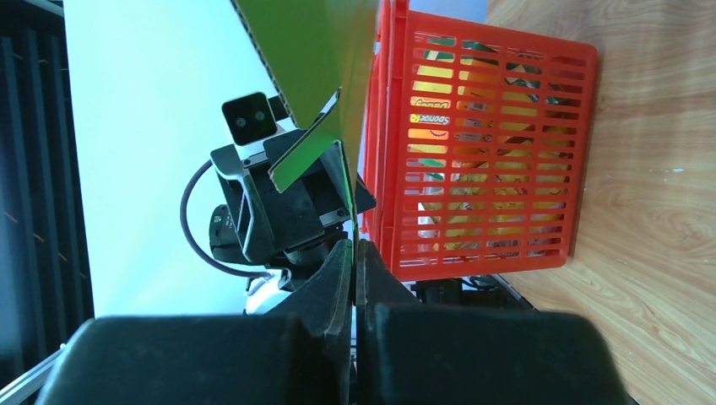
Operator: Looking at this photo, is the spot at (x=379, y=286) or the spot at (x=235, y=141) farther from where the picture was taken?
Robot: spot at (x=235, y=141)
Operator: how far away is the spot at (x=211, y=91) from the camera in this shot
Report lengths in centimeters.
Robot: 83.3
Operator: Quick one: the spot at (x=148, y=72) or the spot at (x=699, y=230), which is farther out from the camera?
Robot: spot at (x=148, y=72)
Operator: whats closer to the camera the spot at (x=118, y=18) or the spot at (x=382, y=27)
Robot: spot at (x=382, y=27)
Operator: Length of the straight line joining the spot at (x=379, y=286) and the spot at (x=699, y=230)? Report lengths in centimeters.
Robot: 31.8
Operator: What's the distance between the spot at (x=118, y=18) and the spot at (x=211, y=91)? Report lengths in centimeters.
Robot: 23.9
